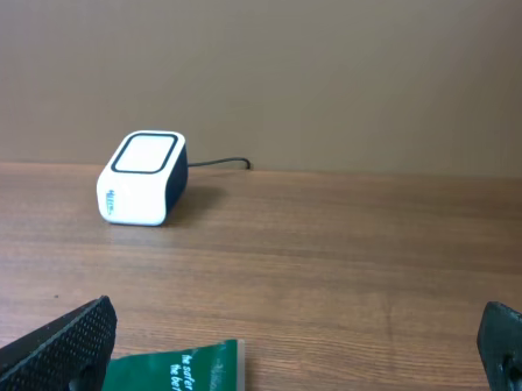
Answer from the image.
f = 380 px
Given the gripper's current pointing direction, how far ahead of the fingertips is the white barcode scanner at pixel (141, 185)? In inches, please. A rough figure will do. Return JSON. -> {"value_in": 13}
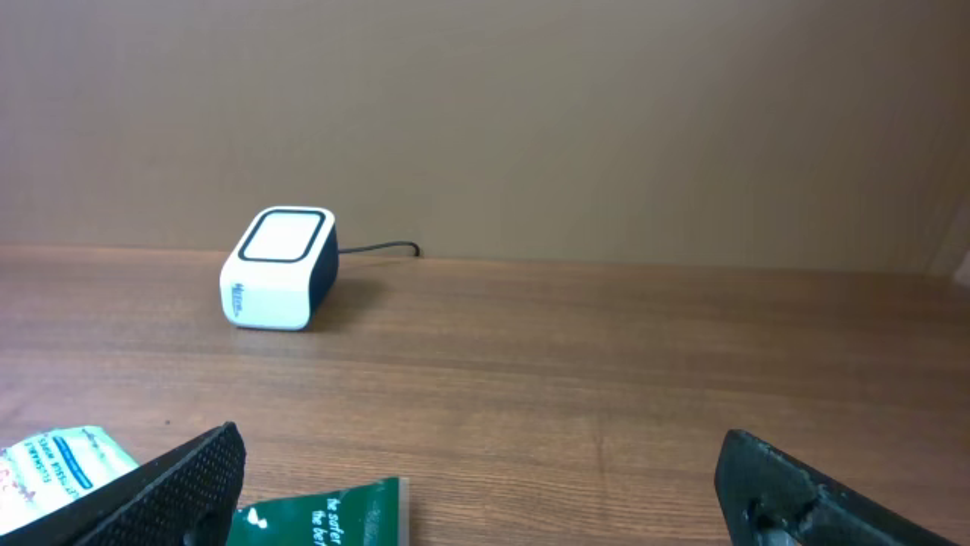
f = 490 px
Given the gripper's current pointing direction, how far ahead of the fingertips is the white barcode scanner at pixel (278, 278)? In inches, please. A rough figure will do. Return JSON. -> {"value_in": 13}
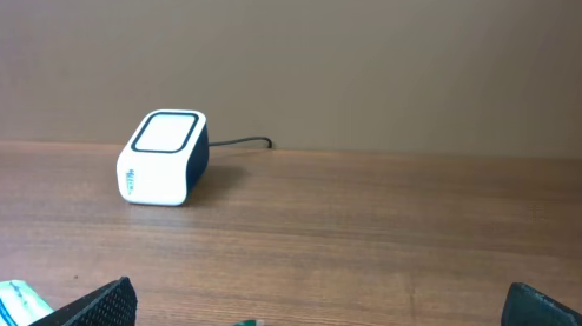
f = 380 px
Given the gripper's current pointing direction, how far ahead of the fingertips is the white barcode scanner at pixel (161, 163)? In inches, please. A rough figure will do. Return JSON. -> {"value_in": 13}
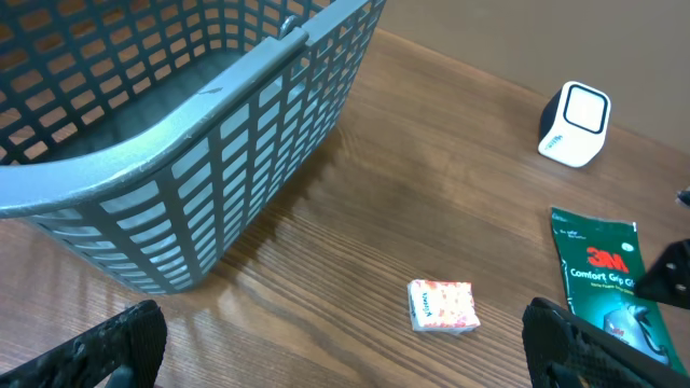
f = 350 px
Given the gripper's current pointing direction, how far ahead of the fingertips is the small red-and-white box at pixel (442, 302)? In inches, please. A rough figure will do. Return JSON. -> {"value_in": 9}
